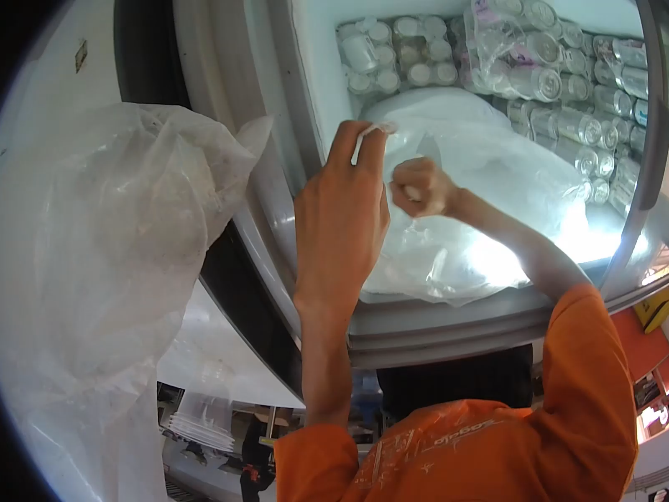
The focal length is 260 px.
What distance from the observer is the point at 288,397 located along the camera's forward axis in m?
0.331

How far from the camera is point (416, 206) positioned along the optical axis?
30.1 centimetres

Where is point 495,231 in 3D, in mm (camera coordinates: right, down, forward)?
(204, -26, 281)

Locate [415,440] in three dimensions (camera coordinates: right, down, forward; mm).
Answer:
(88, 228, 232)

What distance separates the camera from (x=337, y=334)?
194 mm

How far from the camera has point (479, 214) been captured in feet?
0.954

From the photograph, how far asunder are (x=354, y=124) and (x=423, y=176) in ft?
0.467

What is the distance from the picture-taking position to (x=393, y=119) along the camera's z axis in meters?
0.625

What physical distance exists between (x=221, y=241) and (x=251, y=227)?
0.443ft

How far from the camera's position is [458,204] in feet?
0.990

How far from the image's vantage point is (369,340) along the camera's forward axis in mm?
303

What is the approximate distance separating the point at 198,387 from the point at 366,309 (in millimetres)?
257

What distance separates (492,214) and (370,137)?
0.724 feet

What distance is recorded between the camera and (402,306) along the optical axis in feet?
1.117

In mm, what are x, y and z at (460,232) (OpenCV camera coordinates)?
(174, -26, 325)

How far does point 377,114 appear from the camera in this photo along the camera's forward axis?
64.8 cm
